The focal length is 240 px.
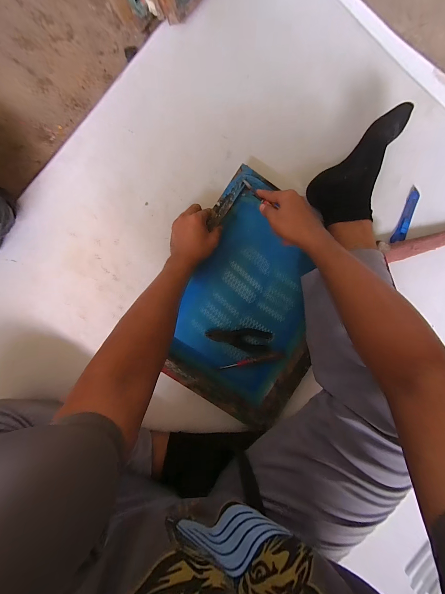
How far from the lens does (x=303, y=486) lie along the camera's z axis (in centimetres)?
41.3

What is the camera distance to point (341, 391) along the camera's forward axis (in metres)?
0.420

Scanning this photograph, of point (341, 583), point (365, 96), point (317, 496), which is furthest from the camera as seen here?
point (365, 96)

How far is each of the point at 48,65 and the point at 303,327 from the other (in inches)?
31.14

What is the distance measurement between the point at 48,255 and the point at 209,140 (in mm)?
417

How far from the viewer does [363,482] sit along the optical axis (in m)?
0.364

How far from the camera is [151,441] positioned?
51.5 centimetres

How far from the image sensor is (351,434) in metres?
0.387

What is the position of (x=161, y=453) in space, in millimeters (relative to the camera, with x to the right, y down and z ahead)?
(-125, 321, 516)

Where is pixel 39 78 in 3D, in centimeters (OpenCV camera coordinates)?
(-39.1, -46.6, 51.1)

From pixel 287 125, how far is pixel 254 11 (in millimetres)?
255

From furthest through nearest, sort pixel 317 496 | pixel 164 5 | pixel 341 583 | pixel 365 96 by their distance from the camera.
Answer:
pixel 365 96
pixel 164 5
pixel 317 496
pixel 341 583

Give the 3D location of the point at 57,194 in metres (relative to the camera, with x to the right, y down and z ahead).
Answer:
(-0.345, -0.215, 0.509)

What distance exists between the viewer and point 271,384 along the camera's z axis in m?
0.553

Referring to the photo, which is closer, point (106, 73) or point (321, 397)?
point (321, 397)

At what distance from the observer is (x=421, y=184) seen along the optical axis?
1.820ft

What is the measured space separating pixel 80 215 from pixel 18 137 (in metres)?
0.231

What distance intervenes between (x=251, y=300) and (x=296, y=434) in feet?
0.892

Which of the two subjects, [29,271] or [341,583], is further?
[29,271]

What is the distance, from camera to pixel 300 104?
511mm

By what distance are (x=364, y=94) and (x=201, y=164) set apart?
0.389 m

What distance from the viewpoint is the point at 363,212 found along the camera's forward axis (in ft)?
1.603

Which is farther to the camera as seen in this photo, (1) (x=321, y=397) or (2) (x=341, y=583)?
(1) (x=321, y=397)
